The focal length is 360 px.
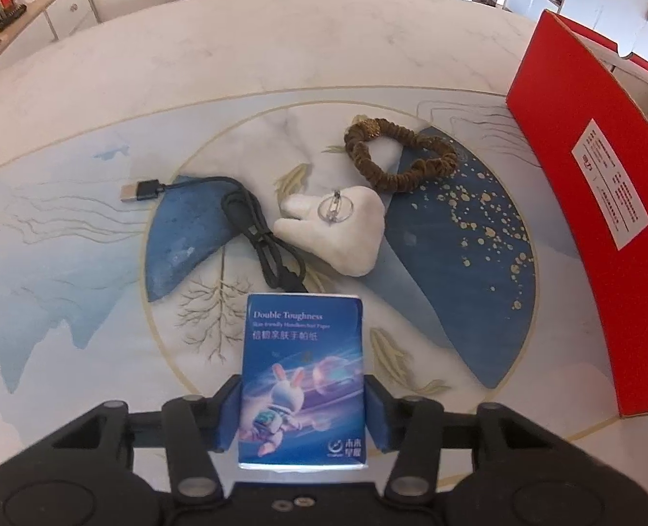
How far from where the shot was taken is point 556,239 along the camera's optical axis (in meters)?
0.224

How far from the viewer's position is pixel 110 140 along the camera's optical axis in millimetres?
261

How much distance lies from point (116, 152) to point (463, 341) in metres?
0.290

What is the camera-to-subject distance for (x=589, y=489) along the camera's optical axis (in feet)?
0.150

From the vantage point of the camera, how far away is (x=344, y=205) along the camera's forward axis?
19.1 centimetres

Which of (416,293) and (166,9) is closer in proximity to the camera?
(416,293)

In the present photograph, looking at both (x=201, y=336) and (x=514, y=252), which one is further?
(x=514, y=252)

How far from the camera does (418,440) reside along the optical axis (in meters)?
0.075

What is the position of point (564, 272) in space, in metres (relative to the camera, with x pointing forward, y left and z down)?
(0.212, -0.167, 0.003)

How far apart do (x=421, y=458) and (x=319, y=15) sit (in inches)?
18.14

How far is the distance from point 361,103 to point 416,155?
7.0 centimetres

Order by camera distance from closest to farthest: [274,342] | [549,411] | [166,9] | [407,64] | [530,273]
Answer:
[274,342] < [549,411] < [530,273] < [407,64] < [166,9]

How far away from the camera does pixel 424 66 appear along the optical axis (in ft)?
1.041

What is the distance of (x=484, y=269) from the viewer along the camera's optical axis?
0.210 meters

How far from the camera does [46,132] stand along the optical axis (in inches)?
10.84

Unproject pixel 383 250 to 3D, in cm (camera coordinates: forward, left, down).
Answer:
(21.3, -3.5, -0.8)

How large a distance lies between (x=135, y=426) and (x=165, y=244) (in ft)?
0.485

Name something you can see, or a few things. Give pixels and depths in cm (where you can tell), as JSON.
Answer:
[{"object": "brown scrunchie", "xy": [395, 160], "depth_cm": 24.8}, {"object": "sideboard", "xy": [22, 25]}, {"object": "black USB cable", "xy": [255, 229]}, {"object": "red cardboard box", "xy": [605, 238], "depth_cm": 18.9}, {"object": "blue tissue pack", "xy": [304, 355], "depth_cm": 14.5}]
